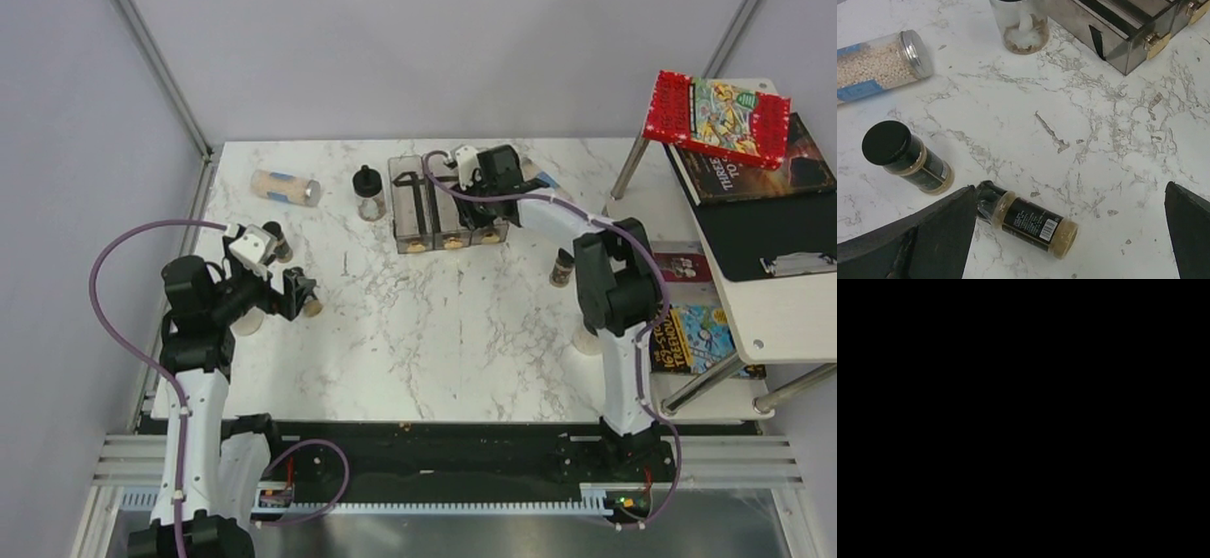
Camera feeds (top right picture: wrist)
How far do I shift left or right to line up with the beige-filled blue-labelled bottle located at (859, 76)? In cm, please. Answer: Probably 24.8 cm to the left.
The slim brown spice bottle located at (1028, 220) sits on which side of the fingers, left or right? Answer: Left.
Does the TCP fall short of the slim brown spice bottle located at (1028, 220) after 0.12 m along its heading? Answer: Nope
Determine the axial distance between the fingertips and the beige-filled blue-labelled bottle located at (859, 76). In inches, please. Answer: It's 9.1 in.
